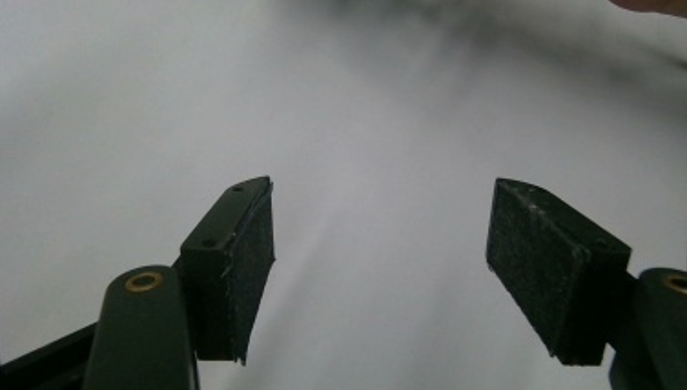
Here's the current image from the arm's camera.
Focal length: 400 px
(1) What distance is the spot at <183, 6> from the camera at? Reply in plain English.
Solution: Approximately 221 millimetres.
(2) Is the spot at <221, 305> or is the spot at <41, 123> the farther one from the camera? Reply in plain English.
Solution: It would be the spot at <41, 123>.
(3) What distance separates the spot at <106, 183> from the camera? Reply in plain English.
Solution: About 171 millimetres from the camera.
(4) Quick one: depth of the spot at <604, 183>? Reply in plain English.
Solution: It's about 244 millimetres away.
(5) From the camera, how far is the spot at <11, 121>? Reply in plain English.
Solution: Somewhere near 172 millimetres.
